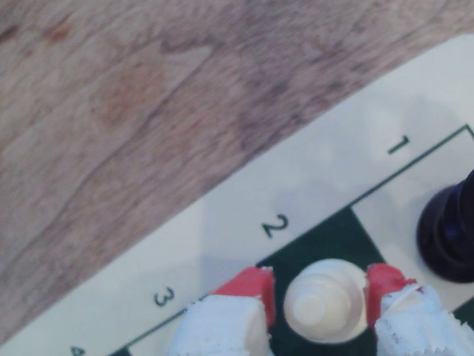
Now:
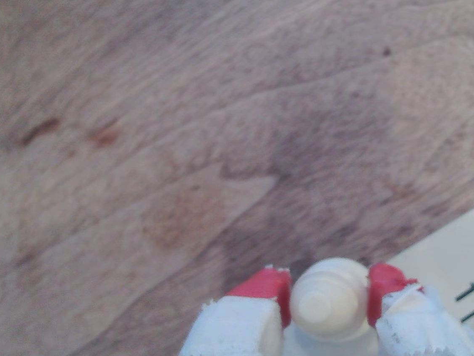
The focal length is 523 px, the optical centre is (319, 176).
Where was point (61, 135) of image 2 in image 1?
[20, 39]
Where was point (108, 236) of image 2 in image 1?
[61, 122]
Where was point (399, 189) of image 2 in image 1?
[328, 49]
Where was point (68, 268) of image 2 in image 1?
[25, 159]
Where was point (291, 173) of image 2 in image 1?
[226, 42]
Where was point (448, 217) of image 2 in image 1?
[377, 73]
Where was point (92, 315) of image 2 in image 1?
[47, 200]
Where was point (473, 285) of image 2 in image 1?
[406, 138]
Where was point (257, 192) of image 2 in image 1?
[194, 62]
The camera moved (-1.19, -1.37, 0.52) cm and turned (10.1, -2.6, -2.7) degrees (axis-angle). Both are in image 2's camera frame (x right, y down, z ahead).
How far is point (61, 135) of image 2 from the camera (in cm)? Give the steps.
Match in image 1: (20, 39)
Lens distortion: too large to triangulate
Estimated depth ≈ 17.3 cm
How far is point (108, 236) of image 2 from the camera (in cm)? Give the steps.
Match in image 1: (61, 122)
Lens distortion: too large to triangulate
Estimated depth ≈ 15.4 cm
